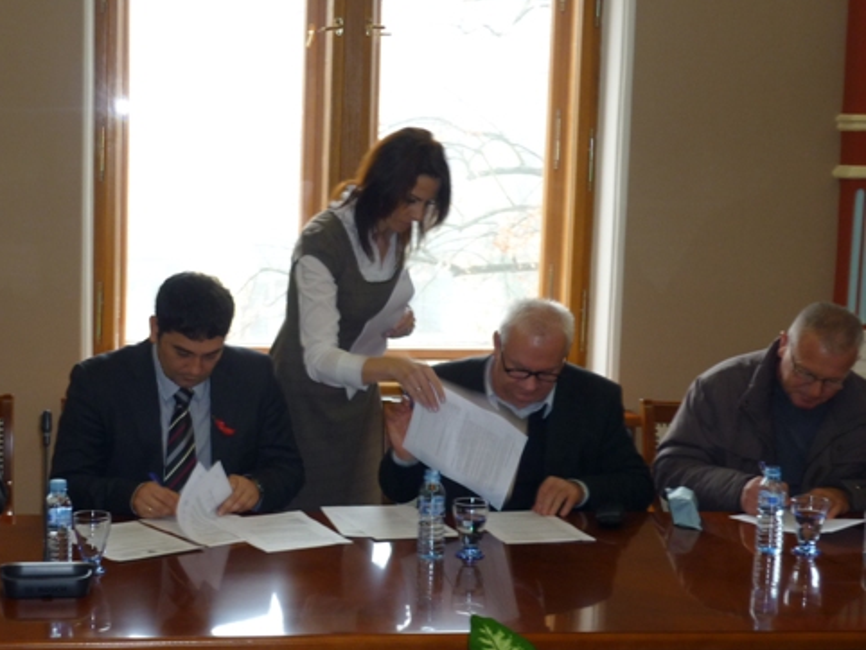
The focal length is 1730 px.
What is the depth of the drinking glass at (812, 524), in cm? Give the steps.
Endpoints: (812, 492), (798, 555)
True span: about 14.2 cm
Apparent span = sqrt((812 - 798)^2 + (555 - 492)^2) = 65 px
Depth = focal length * true span / apparent span = 1730 * 14.2 / 65 = 377.9 cm
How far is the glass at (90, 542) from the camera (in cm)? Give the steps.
Endpoints: (98, 510), (98, 574)
True span: about 13.2 cm
Apparent span = 574 - 510 = 64 px
Depth = focal length * true span / apparent span = 1730 * 13.2 / 64 = 356.8 cm
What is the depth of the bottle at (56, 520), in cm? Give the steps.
Endpoints: (59, 477), (58, 561)
True span: about 17.3 cm
Apparent span = sqrt((59 - 58)^2 + (561 - 477)^2) = 84 px
Depth = focal length * true span / apparent span = 1730 * 17.3 / 84 = 356.3 cm
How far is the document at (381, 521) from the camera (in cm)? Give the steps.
Endpoints: (337, 530), (451, 527)
True span: about 26.7 cm
Apparent span = sqrt((451 - 337)^2 + (530 - 527)^2) = 114 px
Depth = focal length * true span / apparent span = 1730 * 26.7 / 114 = 405.2 cm
